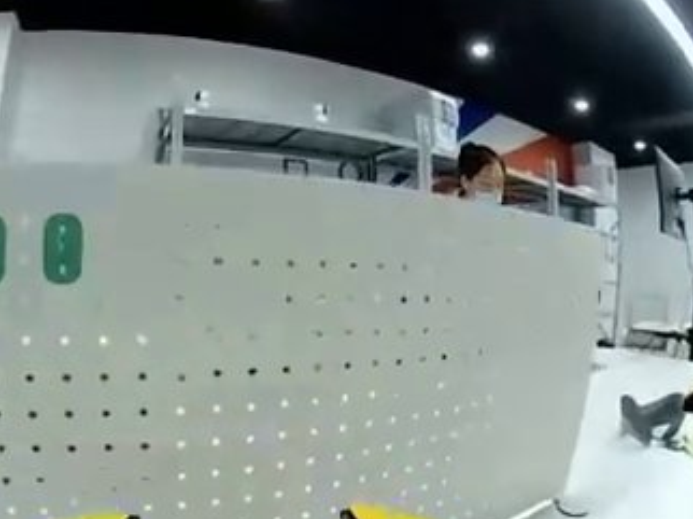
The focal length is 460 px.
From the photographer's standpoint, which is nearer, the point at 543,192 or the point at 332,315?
the point at 332,315

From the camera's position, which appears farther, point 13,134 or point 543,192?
point 543,192

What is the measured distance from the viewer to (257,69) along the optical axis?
114.19 inches

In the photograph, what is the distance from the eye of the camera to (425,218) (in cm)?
38.4

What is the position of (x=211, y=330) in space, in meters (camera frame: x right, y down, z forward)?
(-0.090, 0.048, 0.293)

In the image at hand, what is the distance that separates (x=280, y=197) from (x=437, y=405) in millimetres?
234

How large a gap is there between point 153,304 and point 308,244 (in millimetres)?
118

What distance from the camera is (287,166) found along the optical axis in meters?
2.975

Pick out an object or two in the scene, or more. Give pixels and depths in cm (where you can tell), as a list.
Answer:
- person (478, 166)
- white perforated mounting plate (263, 377): 31.2 cm

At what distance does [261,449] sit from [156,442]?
0.080 m

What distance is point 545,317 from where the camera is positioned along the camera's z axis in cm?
47.9

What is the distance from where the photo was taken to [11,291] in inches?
8.88

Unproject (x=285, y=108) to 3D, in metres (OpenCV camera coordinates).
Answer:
(-0.381, -1.035, 2.990)

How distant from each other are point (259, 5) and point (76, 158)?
1598 mm

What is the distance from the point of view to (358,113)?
3300 mm

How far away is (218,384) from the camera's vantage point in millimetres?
296

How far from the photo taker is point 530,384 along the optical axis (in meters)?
0.471

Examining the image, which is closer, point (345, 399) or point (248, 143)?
point (345, 399)
